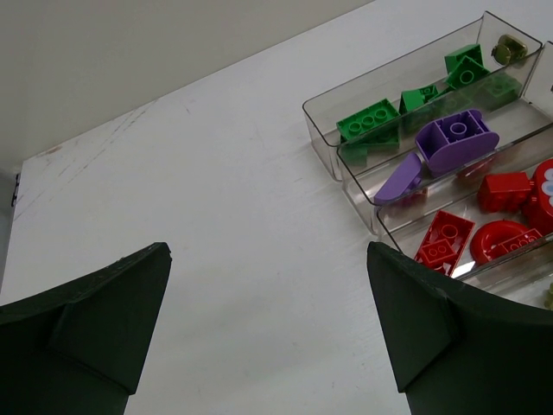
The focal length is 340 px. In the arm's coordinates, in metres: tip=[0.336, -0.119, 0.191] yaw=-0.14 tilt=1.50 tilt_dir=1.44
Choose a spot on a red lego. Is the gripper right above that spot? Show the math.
Red lego: at (504, 192)
Going straight down, the gripper lands at: (325, 346)
Error right in the picture: about 0.170 m
Error up in the picture: about 0.107 m
Picture right, in the arm's axes = (cos(yaw), sin(yaw)) = (cos(-0.14), sin(-0.14)) = (0.990, -0.140)
Picture up, in the arm's axes = (-sin(yaw), cos(yaw)) = (0.140, 0.990)
Move = error right * picture right + error up * picture up = 0.170 * (0.990, -0.140) + 0.107 * (0.140, 0.990) = (0.183, 0.082) m
Goal = tip + move = (0.336, -0.119) + (0.183, 0.082) = (0.519, -0.037) m
Distance to move = sqrt(0.183^2 + 0.082^2) = 0.201 m
Lined up (within 0.02 m)? 0.201 >= 0.02, so no
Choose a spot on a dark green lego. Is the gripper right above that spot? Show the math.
Dark green lego: at (473, 51)
Going straight down, the gripper lands at: (325, 346)
Error right in the picture: about 0.199 m
Error up in the picture: about 0.287 m
Picture right, in the arm's axes = (cos(yaw), sin(yaw)) = (cos(-0.14), sin(-0.14)) = (0.990, -0.140)
Picture up, in the arm's axes = (-sin(yaw), cos(yaw)) = (0.140, 0.990)
Move = error right * picture right + error up * picture up = 0.199 * (0.990, -0.140) + 0.287 * (0.140, 0.990) = (0.237, 0.256) m
Goal = tip + move = (0.336, -0.119) + (0.237, 0.256) = (0.573, 0.137) m
Distance to move = sqrt(0.237^2 + 0.256^2) = 0.349 m
Lined up (within 0.02 m)? 0.349 >= 0.02, so no
